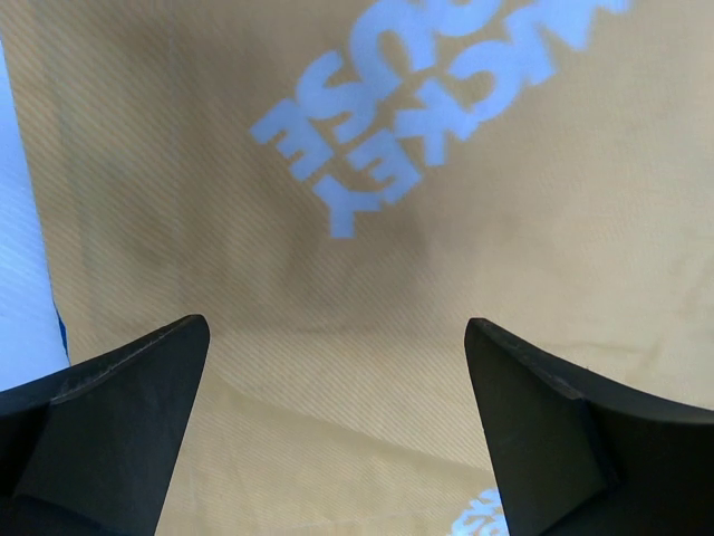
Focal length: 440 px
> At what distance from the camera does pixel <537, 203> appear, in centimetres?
roughly 17.5 cm
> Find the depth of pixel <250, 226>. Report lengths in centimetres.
roughly 15.5 cm
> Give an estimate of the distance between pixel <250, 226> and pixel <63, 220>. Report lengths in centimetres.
roughly 6.0 cm
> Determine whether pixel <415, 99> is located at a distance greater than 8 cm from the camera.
yes
